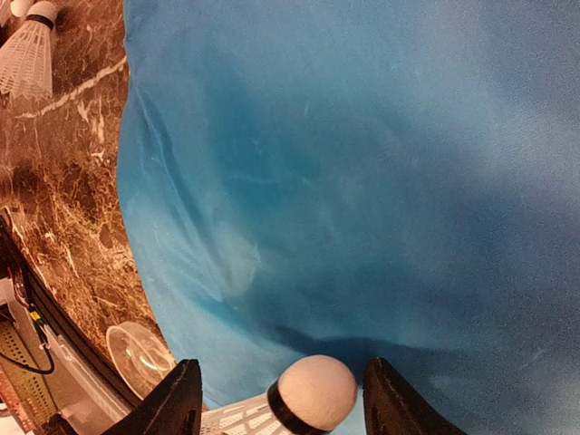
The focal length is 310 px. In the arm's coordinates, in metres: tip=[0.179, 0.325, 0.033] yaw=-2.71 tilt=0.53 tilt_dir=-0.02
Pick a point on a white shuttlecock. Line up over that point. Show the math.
White shuttlecock: at (311, 399)
Where the gripper would land: (282, 375)
Error right in the image ≈ 0.015 m
Error up in the image ≈ 0.004 m
Image right, in the arm's axes = (cos(yaw), sin(yaw)) = (cos(-2.71), sin(-2.71)) = (-0.908, -0.418)
Image up, in the arm's axes = (-sin(yaw), cos(yaw)) = (0.418, -0.908)
Move = error right * image right + error up * image up = 0.015 * (-0.908, -0.418) + 0.004 * (0.418, -0.908) = (-0.012, -0.010) m
Goal = tip + move = (0.179, 0.325) + (-0.012, -0.010) = (0.167, 0.315) m
Distance to move = sqrt((-0.012)^2 + (-0.010)^2) = 0.016 m
Lined up already (within 0.02 m)? 0.016 < 0.02, so yes
